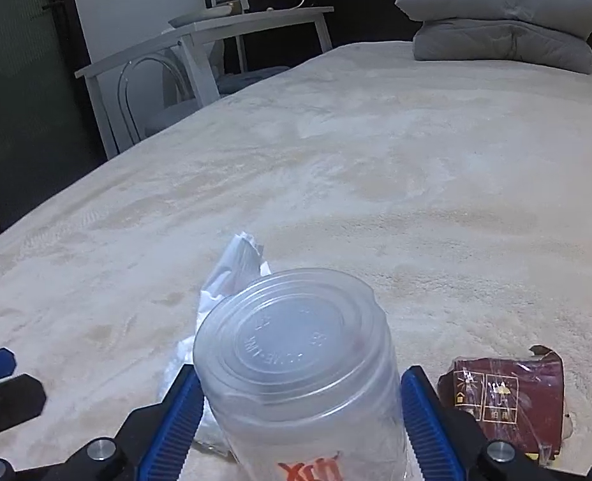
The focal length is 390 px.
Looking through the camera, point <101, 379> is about 213 millimeters away.
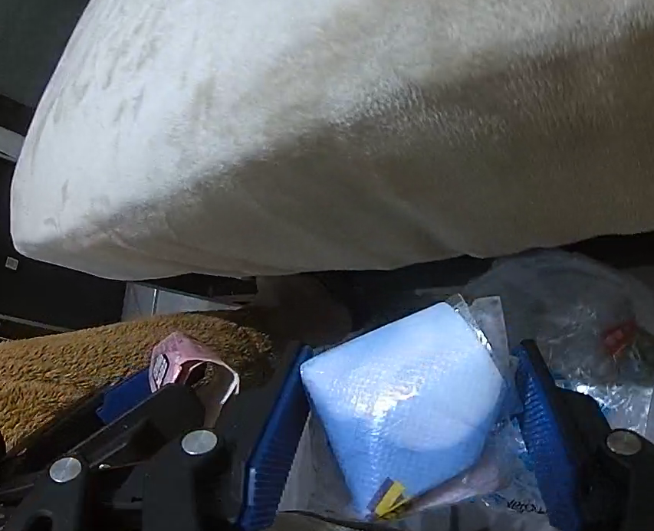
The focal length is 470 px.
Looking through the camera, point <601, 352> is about 441 millimeters away.
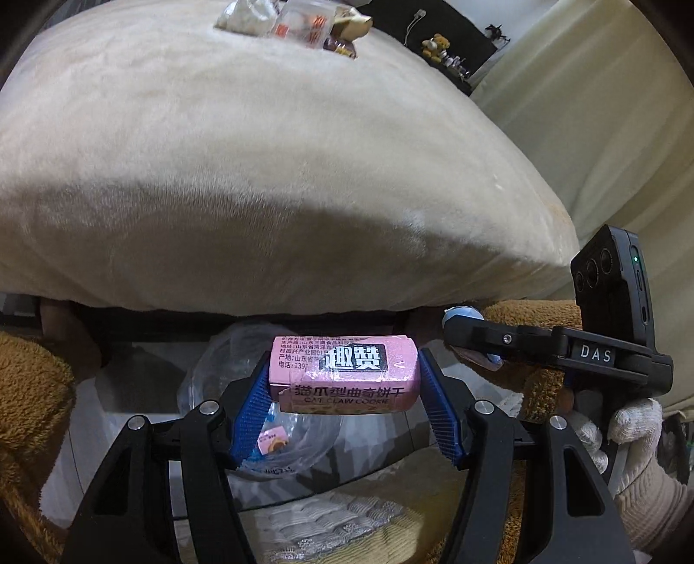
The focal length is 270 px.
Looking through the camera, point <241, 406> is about 79 millimeters away.
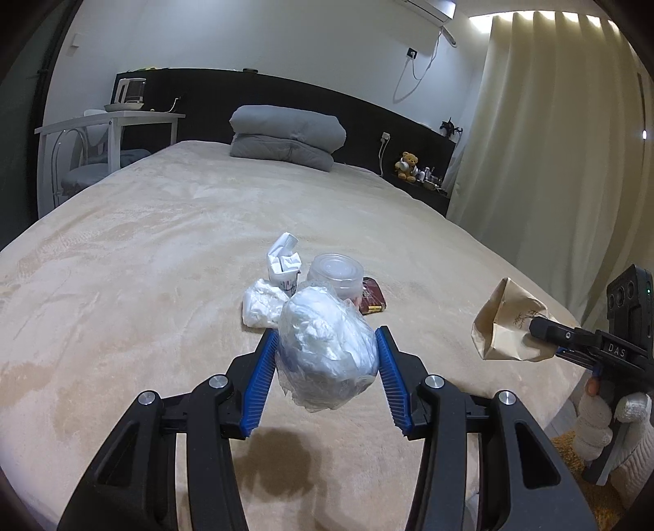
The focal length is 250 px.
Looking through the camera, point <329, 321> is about 85 millimeters away.
